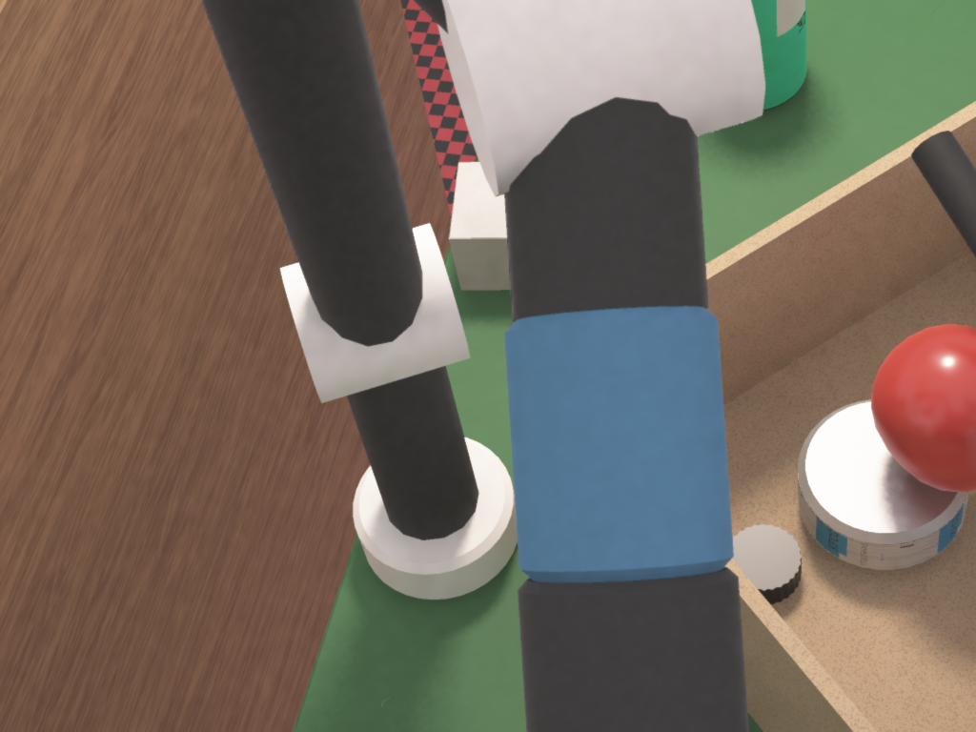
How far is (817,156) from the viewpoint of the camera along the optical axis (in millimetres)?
1169

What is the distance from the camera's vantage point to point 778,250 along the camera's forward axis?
1.00 m

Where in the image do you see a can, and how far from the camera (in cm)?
[870, 497], 99.4 cm

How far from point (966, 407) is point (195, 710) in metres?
0.80

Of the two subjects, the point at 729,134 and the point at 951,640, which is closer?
the point at 951,640

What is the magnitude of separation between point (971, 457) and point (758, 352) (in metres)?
0.16

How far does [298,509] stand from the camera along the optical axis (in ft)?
5.63

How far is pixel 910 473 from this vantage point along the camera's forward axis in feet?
3.17

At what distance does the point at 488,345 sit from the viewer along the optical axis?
112.3 centimetres

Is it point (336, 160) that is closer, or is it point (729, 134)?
point (336, 160)

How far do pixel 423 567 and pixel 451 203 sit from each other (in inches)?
54.67

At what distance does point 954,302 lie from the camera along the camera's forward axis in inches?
43.10

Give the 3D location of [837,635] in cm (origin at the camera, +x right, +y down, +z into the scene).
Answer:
(17.2, 13.3, 99.2)

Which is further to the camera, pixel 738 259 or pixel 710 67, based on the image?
pixel 738 259

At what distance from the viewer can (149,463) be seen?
139.5 centimetres

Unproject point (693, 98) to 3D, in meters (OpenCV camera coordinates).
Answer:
(0.050, -0.065, 0.486)

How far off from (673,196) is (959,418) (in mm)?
480

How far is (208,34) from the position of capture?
1398mm
